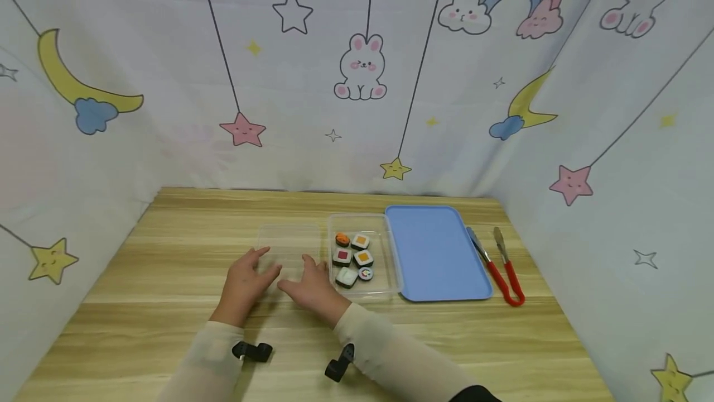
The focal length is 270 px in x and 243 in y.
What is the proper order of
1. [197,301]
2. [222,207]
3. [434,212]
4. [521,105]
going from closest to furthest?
1. [197,301]
2. [521,105]
3. [222,207]
4. [434,212]

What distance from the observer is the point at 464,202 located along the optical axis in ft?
2.777

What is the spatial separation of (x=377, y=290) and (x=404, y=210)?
10.52 inches

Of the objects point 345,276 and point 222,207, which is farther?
point 222,207

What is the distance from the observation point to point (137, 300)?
53.1cm

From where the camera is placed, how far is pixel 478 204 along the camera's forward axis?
849 mm

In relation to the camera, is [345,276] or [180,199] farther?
[180,199]

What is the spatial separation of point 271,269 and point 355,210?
285mm

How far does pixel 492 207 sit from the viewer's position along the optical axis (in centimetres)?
84.4

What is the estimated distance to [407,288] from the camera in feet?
1.986

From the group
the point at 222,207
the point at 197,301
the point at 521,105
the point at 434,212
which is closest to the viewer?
the point at 197,301

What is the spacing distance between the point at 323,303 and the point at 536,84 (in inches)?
26.83

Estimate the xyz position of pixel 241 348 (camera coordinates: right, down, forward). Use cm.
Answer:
(-19.5, 26.5, 44.3)

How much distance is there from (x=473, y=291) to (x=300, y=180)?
0.541m

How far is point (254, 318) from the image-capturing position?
1.727 feet

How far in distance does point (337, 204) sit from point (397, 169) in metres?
0.202

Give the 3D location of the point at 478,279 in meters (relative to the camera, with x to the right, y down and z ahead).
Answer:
(0.271, 0.203, 0.634)

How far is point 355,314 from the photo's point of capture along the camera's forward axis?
0.439 m

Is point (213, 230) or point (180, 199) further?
point (180, 199)

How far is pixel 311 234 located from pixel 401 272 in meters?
0.239

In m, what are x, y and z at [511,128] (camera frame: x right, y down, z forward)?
(0.379, -0.204, 0.692)

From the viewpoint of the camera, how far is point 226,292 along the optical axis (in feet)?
1.619

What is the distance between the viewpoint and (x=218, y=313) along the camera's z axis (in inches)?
18.31
